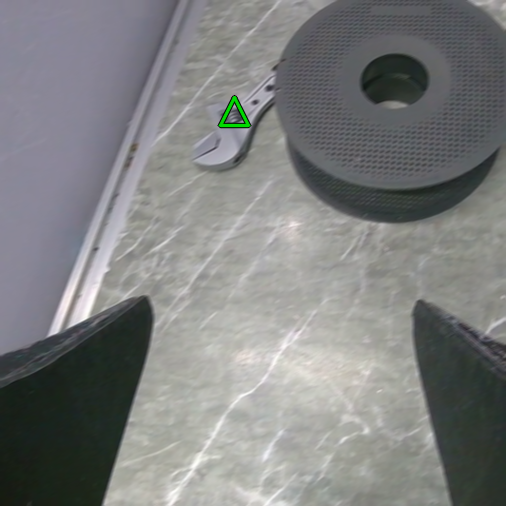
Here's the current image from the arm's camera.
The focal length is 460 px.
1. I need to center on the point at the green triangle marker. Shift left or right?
Should be left.
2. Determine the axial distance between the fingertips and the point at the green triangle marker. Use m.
About 0.309 meters.
